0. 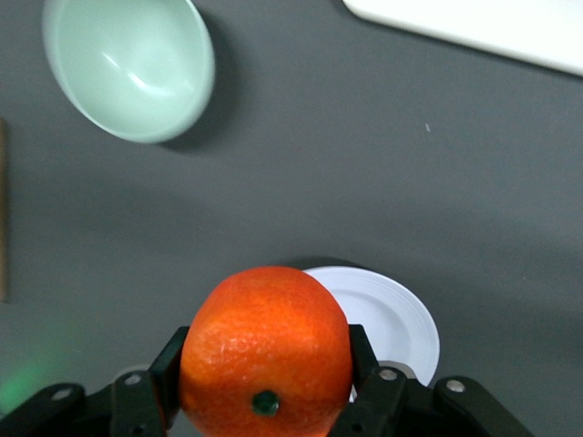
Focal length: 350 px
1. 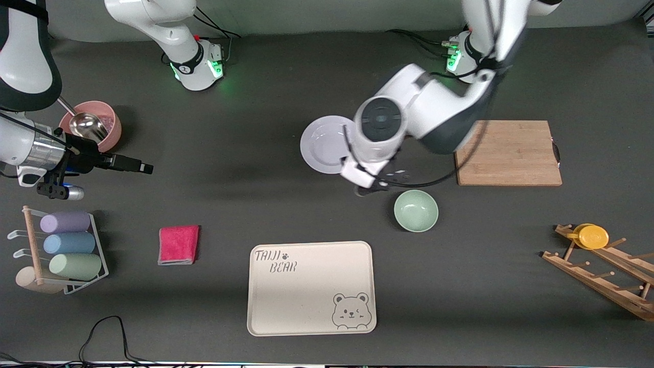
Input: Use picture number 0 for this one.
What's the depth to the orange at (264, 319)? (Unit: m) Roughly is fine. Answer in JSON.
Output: {"value_m": 0.12}
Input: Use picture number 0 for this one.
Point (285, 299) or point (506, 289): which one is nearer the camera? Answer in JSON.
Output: {"value": "point (285, 299)"}
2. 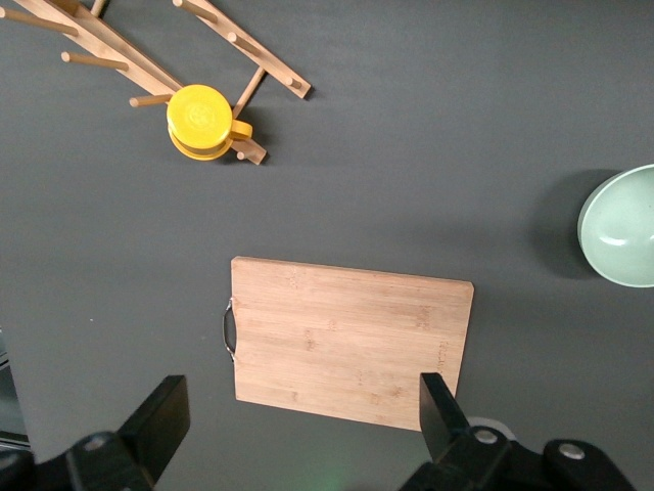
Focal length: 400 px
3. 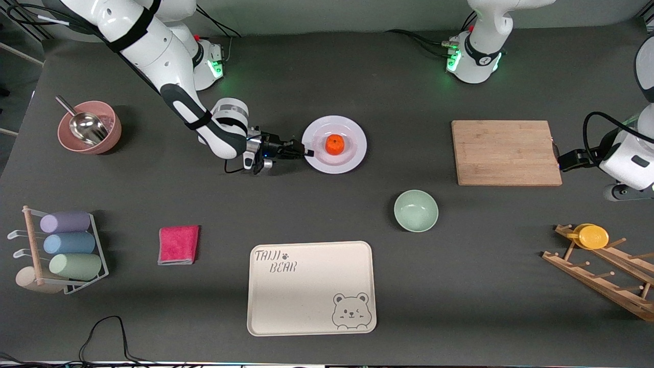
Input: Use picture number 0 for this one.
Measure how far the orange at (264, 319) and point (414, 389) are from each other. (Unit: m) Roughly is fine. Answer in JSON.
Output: {"value_m": 0.05}
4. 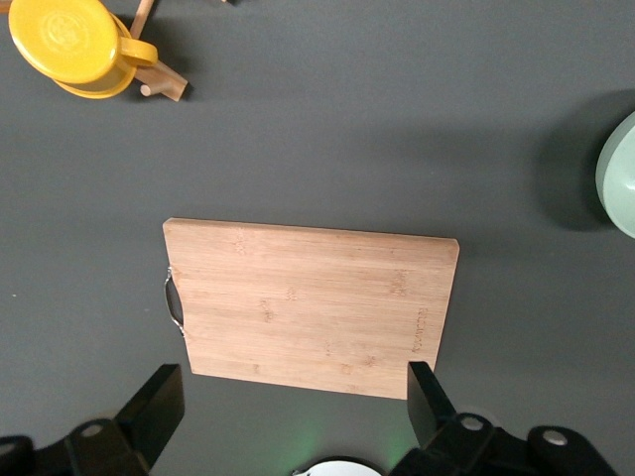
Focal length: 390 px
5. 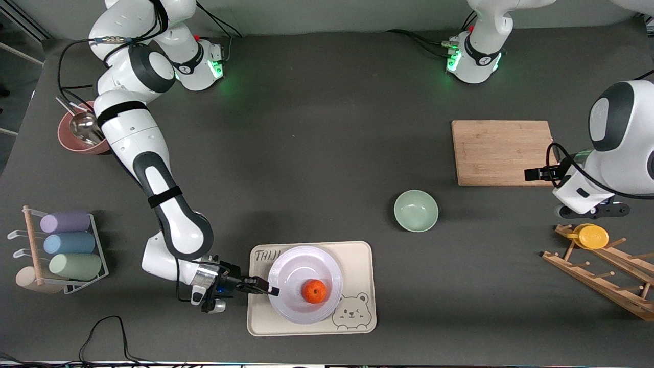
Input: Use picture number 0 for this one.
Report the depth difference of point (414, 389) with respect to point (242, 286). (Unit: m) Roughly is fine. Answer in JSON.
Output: {"value_m": -0.02}
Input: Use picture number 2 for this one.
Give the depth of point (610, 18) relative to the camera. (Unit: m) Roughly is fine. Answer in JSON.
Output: {"value_m": 0.41}
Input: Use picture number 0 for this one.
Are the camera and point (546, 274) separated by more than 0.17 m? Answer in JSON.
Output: {"value": true}
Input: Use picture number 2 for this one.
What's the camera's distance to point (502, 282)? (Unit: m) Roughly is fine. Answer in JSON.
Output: {"value_m": 0.51}
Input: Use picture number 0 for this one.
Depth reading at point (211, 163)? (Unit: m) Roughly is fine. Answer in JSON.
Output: {"value_m": 0.37}
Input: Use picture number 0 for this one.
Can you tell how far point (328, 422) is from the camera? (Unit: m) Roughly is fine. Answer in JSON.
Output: {"value_m": 0.12}
